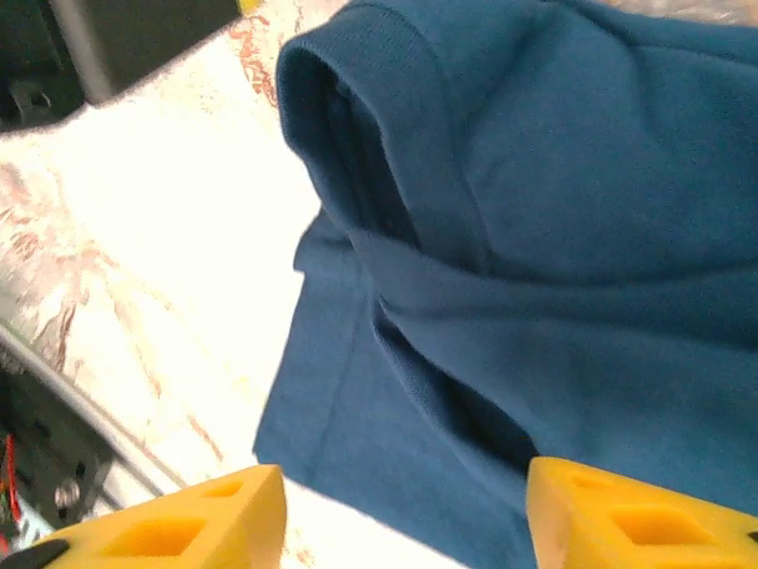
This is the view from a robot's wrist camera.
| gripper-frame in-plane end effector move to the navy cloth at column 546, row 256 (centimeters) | 4 to the right; 2 up |
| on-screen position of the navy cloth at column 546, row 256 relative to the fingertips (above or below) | above |
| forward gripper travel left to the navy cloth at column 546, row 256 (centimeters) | 7 |
